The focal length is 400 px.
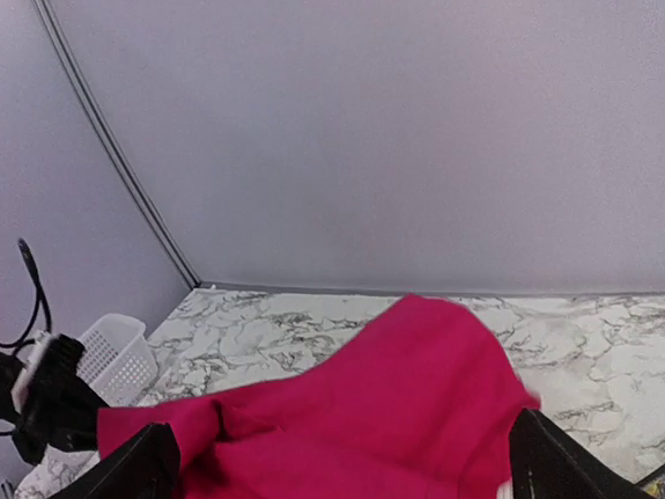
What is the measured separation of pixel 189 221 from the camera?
0.892m

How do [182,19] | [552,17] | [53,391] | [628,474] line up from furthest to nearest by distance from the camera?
[182,19] > [552,17] > [628,474] > [53,391]

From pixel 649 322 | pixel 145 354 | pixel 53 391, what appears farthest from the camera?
pixel 145 354

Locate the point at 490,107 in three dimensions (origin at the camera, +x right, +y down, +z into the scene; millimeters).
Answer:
(186, -167, 424)

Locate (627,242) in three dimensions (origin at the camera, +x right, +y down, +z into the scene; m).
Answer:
(0.386, -0.008, 0.425)

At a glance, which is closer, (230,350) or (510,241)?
(510,241)

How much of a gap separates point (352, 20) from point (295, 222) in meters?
0.375

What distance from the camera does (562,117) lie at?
38.7cm

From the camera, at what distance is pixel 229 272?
0.944 metres

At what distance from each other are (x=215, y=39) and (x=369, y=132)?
0.943 ft

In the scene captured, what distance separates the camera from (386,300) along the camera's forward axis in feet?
2.186

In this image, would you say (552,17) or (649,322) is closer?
(552,17)

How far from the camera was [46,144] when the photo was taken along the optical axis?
0.740 metres

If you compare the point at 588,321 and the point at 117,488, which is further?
the point at 588,321

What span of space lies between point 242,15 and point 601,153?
0.513m

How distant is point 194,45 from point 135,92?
0.746ft

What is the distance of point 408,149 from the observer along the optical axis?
0.516 metres

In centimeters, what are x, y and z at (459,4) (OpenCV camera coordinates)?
(14.0, -26.9, 36.7)

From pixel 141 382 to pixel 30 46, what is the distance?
0.820 meters

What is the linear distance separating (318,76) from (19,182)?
707mm

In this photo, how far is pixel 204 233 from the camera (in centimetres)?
89.3

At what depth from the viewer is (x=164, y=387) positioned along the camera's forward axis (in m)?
0.691

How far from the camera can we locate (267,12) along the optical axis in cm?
48.0
